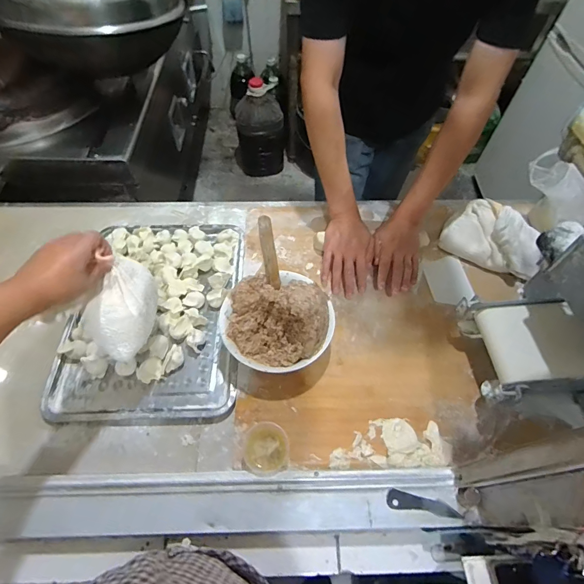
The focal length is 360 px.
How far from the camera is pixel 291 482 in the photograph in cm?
51.8

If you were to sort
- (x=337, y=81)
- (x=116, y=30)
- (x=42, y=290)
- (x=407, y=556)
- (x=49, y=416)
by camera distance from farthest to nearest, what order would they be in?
(x=116, y=30)
(x=337, y=81)
(x=49, y=416)
(x=407, y=556)
(x=42, y=290)

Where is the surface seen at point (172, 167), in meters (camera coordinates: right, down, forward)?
(-0.463, -0.481, 1.391)

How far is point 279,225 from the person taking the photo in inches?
32.07

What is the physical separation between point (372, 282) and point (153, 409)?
18.74 inches

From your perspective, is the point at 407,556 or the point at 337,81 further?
the point at 337,81

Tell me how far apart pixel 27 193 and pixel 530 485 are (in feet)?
4.03

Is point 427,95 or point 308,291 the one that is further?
point 427,95

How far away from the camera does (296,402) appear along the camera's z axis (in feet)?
2.00

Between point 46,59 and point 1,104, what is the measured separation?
186 mm

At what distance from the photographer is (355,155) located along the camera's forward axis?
1.02 meters

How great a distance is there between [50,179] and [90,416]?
0.68m

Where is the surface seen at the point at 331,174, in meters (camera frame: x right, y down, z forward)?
(0.078, -0.230, 0.704)

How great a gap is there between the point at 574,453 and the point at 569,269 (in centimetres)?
27.7

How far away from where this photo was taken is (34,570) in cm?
49.5

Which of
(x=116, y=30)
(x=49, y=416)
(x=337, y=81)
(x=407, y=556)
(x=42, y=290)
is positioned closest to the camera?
(x=42, y=290)

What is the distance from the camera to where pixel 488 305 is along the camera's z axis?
602mm

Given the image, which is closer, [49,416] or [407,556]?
[407,556]

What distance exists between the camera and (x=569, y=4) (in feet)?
4.43

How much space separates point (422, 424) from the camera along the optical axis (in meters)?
0.59

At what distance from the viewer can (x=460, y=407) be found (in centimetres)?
60.7

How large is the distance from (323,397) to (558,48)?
5.639 feet

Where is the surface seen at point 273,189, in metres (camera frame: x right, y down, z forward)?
(-0.103, -0.574, 2.022)
